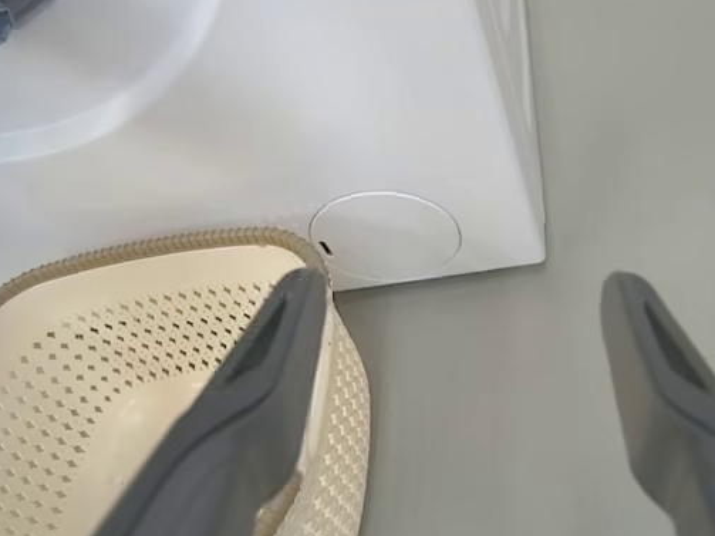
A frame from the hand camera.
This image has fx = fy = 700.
In this photo, does point column 98, row 282 lie less than 50 inches from the point the shot was taken from?
yes
Looking at this photo, what's the depth of point column 538, row 424?
16.9 inches
camera to point column 351, row 286 distance pls
20.6 inches
What's the spatial distance between point column 684, row 9 and point column 98, row 282?
21.1 inches
How far into the scene is point column 111, row 408, counting from the camera?
22.1 inches
depth of point column 105, row 128
16.2 inches
